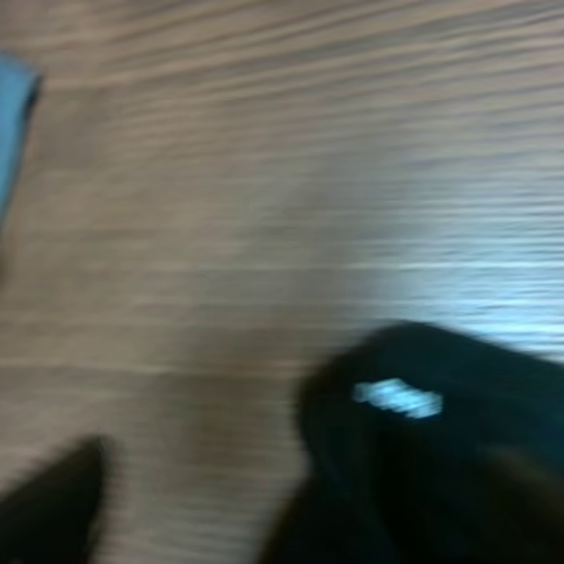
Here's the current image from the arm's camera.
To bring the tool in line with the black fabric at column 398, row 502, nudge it right.
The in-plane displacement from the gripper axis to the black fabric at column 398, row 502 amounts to 1.4 in right and 3.1 in down.
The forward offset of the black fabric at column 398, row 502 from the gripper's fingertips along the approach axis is 2.3 in.
